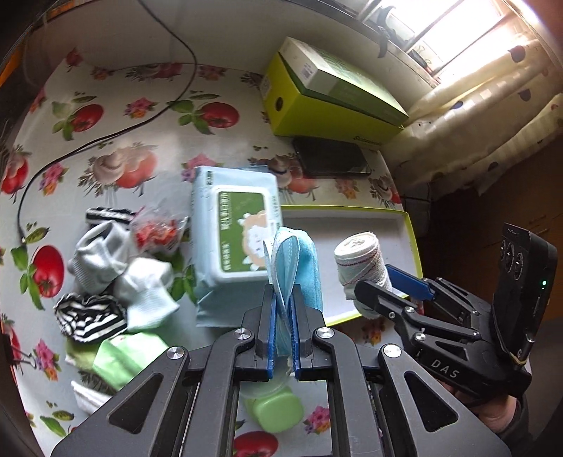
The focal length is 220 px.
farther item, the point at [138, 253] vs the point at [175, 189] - The point at [175, 189].
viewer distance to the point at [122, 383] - 120 mm.
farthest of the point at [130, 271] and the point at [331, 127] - The point at [331, 127].
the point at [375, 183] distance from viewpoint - 413 mm.
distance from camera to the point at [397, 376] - 52 mm.
